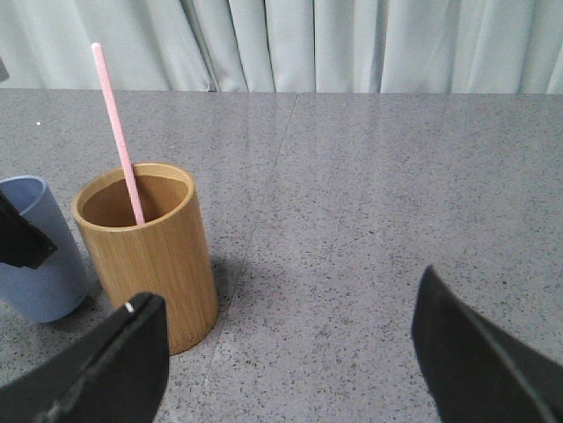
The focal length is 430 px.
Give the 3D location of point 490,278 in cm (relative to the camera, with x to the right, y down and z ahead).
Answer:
(18.8, 6.8, 38.9)

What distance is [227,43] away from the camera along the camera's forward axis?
2.362ft

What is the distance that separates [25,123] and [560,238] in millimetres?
759

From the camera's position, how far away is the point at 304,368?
32.7cm

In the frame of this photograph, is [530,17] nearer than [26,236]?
No

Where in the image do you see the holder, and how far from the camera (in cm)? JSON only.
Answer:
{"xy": [154, 256], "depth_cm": 28.4}

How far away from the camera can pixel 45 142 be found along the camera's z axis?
0.654 meters

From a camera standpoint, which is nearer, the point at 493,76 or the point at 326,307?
the point at 326,307

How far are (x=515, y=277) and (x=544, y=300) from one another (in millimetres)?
30

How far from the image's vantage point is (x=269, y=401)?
308 mm

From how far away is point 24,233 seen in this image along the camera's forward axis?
28.2 cm

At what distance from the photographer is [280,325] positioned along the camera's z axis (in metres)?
0.360

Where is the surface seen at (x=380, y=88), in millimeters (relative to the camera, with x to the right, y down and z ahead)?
(172, -190, 735)

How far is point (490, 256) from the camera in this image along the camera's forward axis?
411 mm

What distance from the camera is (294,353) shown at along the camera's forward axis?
1.109 feet

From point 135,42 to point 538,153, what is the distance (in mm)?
643

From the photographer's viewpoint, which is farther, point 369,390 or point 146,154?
point 146,154

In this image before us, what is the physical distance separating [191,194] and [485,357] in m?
0.240
